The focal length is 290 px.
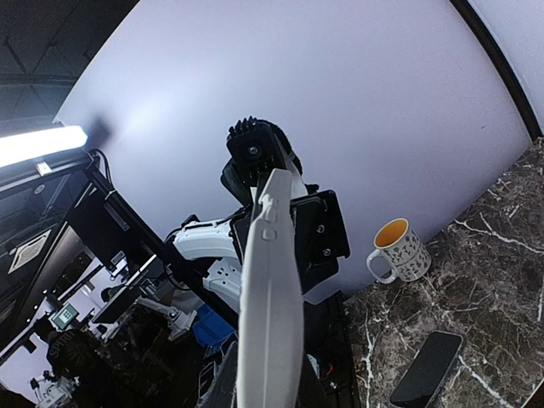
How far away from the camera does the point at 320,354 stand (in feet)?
1.74

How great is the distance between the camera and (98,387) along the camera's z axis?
205.5 cm

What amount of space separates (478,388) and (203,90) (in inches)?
30.16

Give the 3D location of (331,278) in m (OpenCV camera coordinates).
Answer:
(0.179, 0.195, 0.742)

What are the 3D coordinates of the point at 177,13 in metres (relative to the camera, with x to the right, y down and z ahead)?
(-0.207, -0.456, 0.569)

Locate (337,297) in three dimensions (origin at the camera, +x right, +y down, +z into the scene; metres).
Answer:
(0.195, 0.244, 0.729)

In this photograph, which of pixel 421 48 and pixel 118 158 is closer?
pixel 421 48

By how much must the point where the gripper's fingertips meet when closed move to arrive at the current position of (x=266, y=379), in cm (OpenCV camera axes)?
(0.0, -1.5, -3.9)

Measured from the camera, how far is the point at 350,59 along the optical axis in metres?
0.57

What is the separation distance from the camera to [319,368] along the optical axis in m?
0.54

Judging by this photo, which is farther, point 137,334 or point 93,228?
point 137,334

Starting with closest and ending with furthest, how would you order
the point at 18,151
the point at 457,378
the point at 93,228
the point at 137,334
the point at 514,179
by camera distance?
the point at 457,378 → the point at 18,151 → the point at 514,179 → the point at 93,228 → the point at 137,334

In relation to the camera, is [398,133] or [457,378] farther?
[398,133]

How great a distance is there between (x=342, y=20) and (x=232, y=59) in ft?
0.87

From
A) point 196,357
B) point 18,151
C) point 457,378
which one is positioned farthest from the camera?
point 196,357

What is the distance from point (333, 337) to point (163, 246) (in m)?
0.49

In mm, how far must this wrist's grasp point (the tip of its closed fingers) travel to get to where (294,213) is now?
140

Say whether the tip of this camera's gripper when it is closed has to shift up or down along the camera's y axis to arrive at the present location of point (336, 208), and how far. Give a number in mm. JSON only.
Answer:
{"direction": "up", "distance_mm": 49}

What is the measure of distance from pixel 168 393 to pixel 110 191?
2.81 meters

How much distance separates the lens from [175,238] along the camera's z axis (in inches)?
20.42

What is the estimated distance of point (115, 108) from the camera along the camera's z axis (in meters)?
0.66

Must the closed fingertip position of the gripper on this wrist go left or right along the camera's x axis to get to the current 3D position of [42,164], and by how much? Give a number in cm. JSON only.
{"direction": "left", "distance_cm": 47.8}

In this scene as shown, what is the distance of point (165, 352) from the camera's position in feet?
10.81

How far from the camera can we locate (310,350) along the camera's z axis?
0.52 m

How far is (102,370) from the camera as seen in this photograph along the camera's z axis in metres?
2.21

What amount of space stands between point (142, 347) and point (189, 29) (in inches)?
144.55

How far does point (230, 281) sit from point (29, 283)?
227.05 inches
